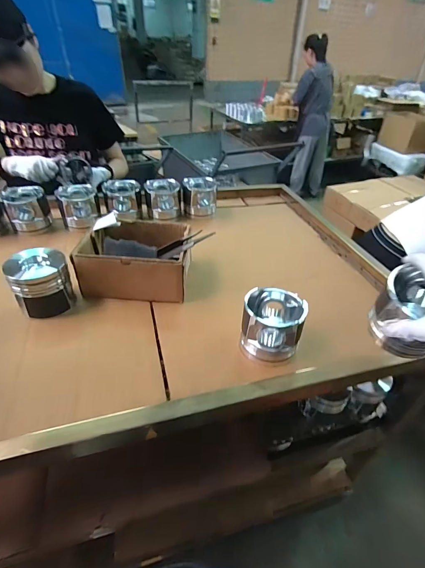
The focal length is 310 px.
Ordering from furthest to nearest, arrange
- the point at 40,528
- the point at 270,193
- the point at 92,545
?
the point at 270,193, the point at 92,545, the point at 40,528

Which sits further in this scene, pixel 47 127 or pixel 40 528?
pixel 47 127

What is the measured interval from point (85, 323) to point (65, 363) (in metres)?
0.092

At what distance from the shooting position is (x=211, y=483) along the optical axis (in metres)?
0.550

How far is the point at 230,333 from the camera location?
0.542 meters

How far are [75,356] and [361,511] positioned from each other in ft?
4.435

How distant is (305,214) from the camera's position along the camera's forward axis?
92.2 centimetres

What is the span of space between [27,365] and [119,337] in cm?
13.9

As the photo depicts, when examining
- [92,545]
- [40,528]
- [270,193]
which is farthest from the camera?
[270,193]

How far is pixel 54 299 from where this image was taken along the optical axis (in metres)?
0.556

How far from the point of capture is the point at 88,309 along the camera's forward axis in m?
0.594

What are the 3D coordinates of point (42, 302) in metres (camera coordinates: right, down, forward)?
(-0.293, 0.034, 0.551)

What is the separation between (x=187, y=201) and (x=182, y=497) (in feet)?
2.270

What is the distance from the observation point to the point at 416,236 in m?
1.024

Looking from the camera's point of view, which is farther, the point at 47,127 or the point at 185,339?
the point at 47,127

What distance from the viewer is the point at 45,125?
111.7 cm

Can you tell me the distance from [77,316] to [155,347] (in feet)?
0.547

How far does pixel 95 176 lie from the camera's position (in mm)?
1110

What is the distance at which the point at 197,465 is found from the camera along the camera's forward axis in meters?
0.541

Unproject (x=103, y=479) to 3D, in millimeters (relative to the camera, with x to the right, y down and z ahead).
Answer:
(-182, 329, 516)

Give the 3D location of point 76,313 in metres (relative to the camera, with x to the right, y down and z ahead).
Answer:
(-0.248, 0.055, 0.582)

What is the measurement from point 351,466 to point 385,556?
65.2 cm

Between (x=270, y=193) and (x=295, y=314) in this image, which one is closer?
(x=295, y=314)
